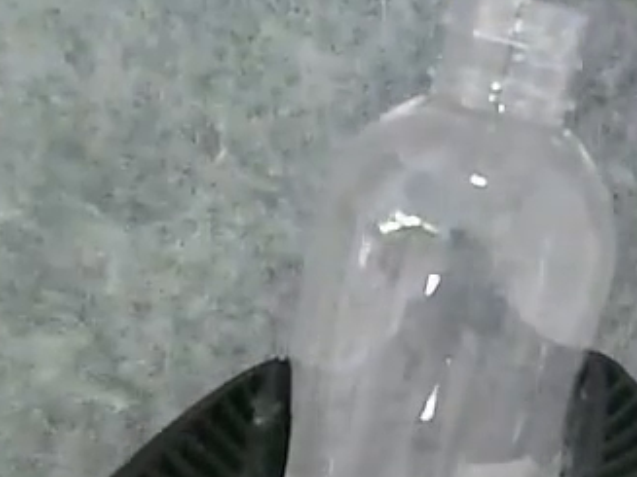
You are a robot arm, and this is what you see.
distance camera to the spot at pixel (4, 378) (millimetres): 173
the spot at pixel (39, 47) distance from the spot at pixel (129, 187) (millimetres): 29
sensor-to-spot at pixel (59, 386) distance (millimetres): 174
